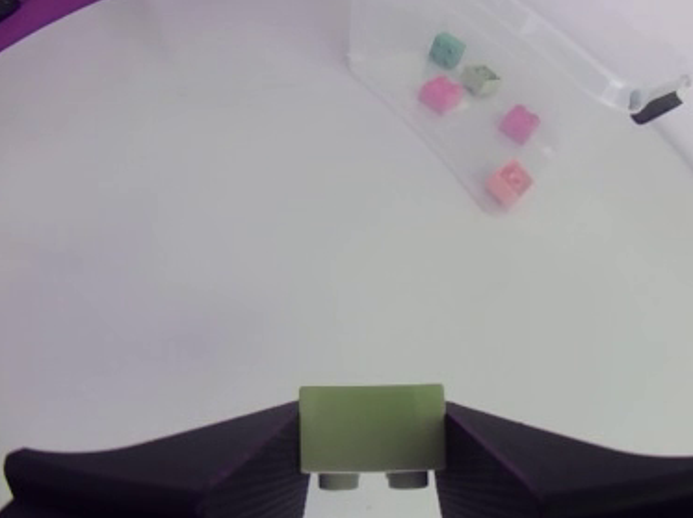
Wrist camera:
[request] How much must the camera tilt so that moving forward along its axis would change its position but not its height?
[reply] around 61°
